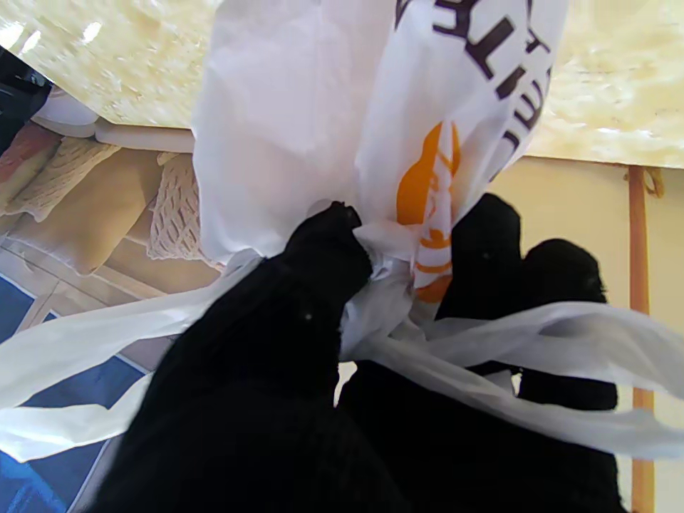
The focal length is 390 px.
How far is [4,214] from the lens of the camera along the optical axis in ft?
2.35

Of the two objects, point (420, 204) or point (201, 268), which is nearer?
point (420, 204)

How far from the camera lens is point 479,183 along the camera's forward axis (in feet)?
0.33

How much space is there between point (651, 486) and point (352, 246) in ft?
0.94

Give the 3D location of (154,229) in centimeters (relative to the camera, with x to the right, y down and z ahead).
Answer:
(-24.0, -3.5, 51.2)

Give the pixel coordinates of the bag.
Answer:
(305, 107)

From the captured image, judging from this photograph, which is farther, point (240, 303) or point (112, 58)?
point (112, 58)

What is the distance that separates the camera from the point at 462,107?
0.10 m

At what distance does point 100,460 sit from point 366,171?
42.0 cm

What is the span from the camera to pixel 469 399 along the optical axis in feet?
0.27

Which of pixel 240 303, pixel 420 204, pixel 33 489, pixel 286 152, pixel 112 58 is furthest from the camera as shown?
pixel 112 58

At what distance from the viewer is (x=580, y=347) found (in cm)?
8.3

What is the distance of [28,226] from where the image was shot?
0.65 metres

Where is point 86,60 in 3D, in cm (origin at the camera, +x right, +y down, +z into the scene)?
(-34.6, -26.5, 54.2)

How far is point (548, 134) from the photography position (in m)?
0.31

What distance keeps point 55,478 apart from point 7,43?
62.2 cm

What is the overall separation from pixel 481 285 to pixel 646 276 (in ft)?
0.90

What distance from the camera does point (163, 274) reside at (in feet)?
1.53
